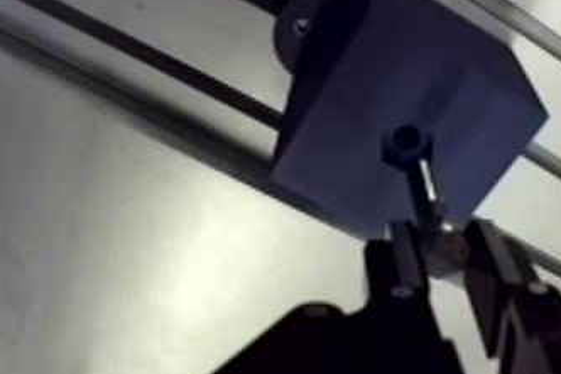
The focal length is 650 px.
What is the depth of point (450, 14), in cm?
26.1
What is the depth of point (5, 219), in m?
0.333
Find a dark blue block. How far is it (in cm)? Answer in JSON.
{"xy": [403, 66], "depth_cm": 21.2}
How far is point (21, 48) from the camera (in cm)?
28.7
